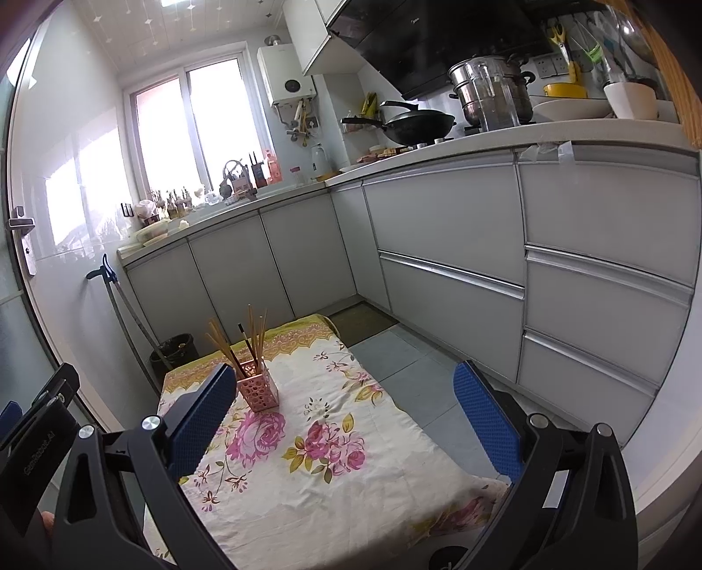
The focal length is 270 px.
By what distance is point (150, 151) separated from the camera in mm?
1466

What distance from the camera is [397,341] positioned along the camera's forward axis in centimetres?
122.9

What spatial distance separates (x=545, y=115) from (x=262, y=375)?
0.932 metres

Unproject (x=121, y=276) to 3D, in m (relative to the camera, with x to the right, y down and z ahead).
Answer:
(-1.122, -0.070, 1.009)

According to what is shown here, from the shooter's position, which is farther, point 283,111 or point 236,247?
point 283,111

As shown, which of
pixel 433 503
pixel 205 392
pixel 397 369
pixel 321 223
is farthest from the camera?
pixel 321 223

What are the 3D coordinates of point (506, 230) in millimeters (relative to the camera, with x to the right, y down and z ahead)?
(379, -140, 550)

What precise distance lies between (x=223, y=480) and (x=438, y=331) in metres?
0.874

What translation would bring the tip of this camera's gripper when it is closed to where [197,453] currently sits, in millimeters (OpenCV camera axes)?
(-53, 21, -58)

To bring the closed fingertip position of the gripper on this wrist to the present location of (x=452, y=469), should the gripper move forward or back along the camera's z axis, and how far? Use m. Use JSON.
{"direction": "forward", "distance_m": 0.191}

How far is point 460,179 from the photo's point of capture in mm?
615

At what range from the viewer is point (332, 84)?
4.812 ft

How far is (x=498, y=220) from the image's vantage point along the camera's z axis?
557 mm

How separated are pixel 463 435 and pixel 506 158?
74.9cm

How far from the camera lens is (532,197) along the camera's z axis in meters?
0.445

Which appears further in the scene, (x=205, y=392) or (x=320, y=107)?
(x=320, y=107)

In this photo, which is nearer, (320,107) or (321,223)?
(321,223)

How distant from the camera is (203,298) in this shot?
1.283 metres

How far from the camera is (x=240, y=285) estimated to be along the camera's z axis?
1.352 m

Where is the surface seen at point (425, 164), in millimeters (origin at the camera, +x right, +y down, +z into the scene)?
(231, -364, 703)

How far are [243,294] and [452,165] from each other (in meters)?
1.169

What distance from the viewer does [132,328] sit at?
0.972m

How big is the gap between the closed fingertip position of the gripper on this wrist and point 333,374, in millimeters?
539

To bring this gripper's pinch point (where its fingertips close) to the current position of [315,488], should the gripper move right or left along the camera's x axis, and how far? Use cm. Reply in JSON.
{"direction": "left", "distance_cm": 5.1}

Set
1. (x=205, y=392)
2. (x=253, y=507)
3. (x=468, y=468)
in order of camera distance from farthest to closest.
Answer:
(x=468, y=468), (x=253, y=507), (x=205, y=392)

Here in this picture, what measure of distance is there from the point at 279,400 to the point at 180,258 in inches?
39.29

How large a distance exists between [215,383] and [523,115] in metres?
0.956
